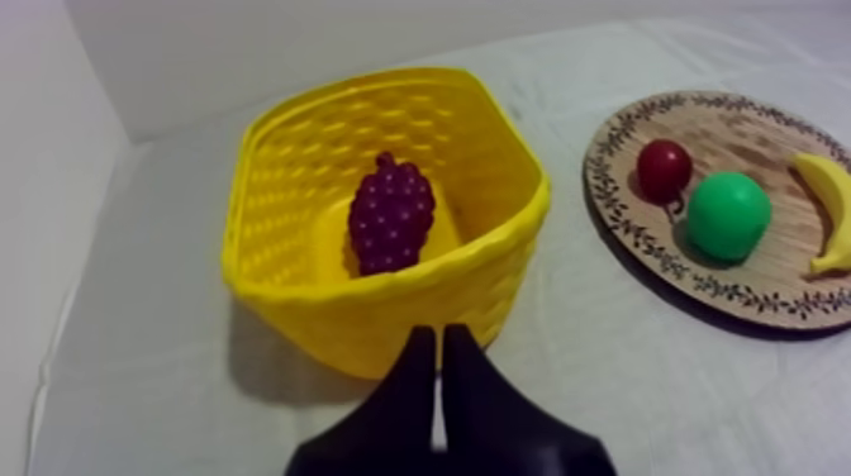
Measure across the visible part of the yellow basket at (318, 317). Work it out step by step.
Physical span ≈ 18.5 cm
Edge pixels: (223, 273), (543, 171)
Span in the image = √((543 − 223)² + (273 − 171)²) = 336 px
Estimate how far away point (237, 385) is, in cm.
32.9
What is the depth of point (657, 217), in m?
0.373
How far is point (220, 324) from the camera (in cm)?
37.4
